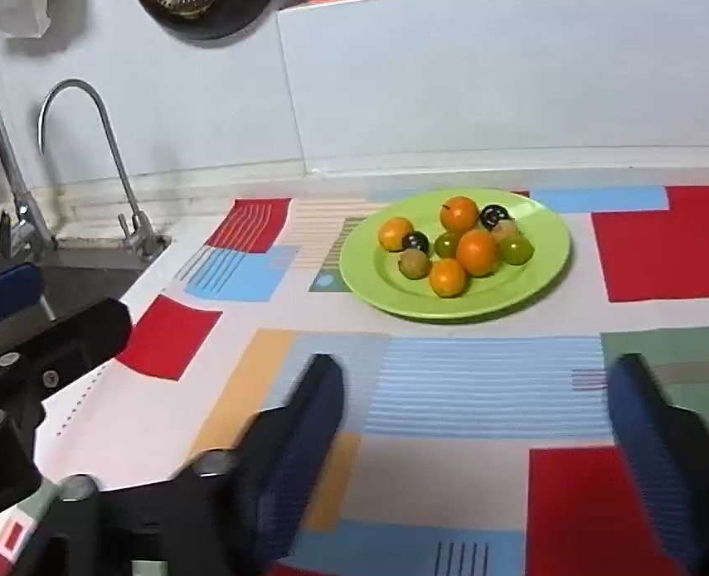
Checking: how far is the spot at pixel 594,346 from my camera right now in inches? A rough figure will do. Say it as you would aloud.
fourteen inches
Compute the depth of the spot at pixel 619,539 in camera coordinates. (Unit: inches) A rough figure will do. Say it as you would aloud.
nine inches
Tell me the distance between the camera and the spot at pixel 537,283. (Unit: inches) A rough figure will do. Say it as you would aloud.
sixteen inches
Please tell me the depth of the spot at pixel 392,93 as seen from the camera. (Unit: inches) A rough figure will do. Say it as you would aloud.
twenty-one inches
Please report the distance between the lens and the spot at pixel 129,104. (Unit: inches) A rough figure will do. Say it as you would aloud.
twenty-six inches
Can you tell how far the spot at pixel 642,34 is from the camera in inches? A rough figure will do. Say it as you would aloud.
sixteen inches
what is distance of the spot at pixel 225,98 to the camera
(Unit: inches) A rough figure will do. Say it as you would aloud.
twenty-four inches
